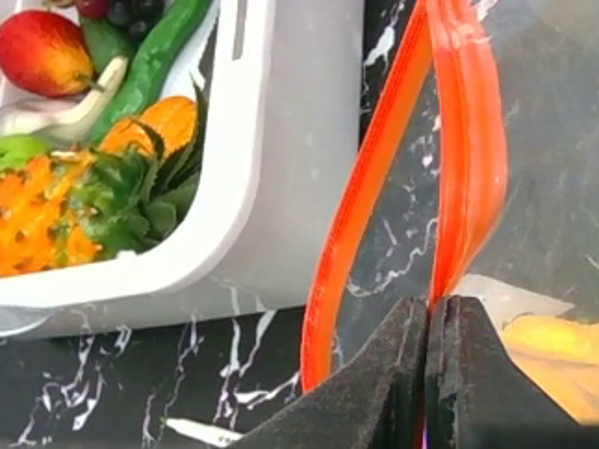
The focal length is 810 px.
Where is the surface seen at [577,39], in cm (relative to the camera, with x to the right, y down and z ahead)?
(13.8, -9.3, 38.3)

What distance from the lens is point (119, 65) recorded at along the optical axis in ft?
1.82

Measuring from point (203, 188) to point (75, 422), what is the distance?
0.871 feet

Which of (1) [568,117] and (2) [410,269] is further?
(2) [410,269]

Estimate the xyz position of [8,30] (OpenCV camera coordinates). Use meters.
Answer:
(-0.184, -0.127, 0.575)

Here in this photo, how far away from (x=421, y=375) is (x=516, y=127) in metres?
0.29

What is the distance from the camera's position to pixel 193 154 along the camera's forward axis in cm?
44.3

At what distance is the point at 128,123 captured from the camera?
53.5 centimetres

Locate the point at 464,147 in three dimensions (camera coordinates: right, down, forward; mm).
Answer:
(31, -15, 150)

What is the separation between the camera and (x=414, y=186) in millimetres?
437

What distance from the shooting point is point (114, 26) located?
1.888 ft

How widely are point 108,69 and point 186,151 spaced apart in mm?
144

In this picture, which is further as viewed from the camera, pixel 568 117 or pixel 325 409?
pixel 568 117

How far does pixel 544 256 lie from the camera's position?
36.4 cm

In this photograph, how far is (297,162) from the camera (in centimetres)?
37.2

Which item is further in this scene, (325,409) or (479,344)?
(479,344)

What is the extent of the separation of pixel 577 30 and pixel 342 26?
0.413 feet

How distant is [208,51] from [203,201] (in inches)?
9.90

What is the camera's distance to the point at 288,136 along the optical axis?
364 millimetres

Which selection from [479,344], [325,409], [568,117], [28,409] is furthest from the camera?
[28,409]

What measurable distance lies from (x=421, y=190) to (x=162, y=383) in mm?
192

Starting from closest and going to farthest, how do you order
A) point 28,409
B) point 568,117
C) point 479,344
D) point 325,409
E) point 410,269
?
point 325,409, point 479,344, point 568,117, point 410,269, point 28,409

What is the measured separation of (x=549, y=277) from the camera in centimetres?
36.0
